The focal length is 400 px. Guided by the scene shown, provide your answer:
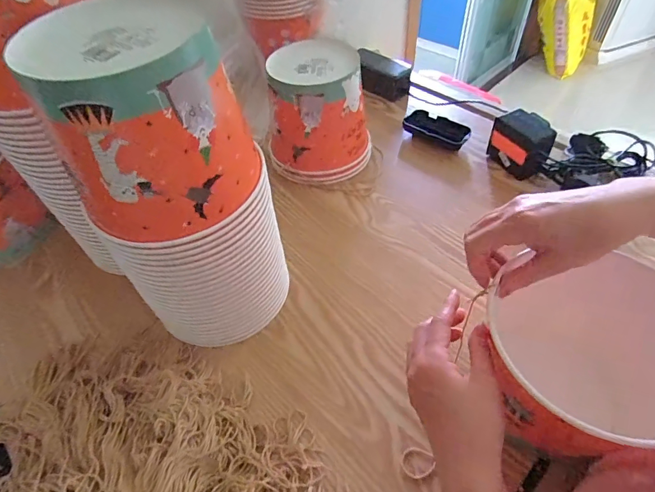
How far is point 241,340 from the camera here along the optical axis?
0.465m

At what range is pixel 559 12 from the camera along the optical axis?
1.940 meters

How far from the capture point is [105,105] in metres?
0.245

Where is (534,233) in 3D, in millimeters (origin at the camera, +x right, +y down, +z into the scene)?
(156, -9, 303)

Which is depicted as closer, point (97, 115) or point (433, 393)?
point (97, 115)

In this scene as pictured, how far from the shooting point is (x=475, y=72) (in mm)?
2221

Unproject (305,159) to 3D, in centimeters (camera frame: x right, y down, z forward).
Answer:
(-3.3, -12.8, 60.0)

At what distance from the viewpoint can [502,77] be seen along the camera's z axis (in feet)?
7.562

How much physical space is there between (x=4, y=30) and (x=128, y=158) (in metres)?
0.167

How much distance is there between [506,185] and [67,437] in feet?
2.041

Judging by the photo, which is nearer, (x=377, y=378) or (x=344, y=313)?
(x=377, y=378)

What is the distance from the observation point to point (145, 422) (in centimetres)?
37.4

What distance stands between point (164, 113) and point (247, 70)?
0.589 metres

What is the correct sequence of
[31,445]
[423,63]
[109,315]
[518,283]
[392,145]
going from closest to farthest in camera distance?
1. [518,283]
2. [31,445]
3. [109,315]
4. [392,145]
5. [423,63]

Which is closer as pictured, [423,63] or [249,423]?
[249,423]

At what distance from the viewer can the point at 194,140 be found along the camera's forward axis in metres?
0.285

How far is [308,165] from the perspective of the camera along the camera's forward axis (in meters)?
0.605

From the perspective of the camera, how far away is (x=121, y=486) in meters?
0.324

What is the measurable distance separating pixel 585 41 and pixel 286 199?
2197 millimetres

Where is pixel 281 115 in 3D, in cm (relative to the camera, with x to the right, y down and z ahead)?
(-6.4, -18.2, 56.3)

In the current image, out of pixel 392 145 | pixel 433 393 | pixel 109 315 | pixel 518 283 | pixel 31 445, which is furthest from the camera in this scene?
pixel 392 145

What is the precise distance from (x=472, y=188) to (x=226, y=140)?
0.419 meters

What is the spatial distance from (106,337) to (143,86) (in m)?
0.343
